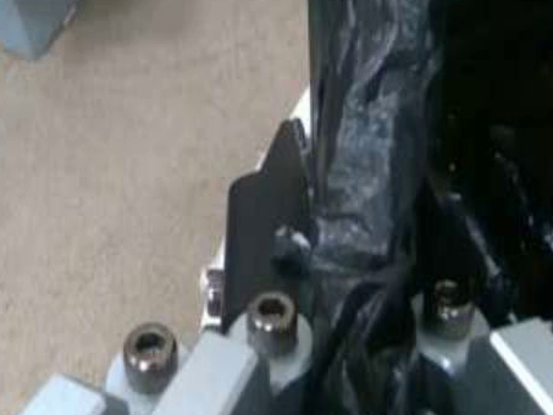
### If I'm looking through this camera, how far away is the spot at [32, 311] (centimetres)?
around 51.3 centimetres

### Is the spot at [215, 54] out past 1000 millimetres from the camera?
nope

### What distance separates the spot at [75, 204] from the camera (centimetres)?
around 55.7 centimetres

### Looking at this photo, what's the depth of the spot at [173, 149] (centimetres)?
around 58.5 centimetres

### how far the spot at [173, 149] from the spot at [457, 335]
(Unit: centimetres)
around 50.2 centimetres

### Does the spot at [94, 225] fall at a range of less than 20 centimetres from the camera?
nope

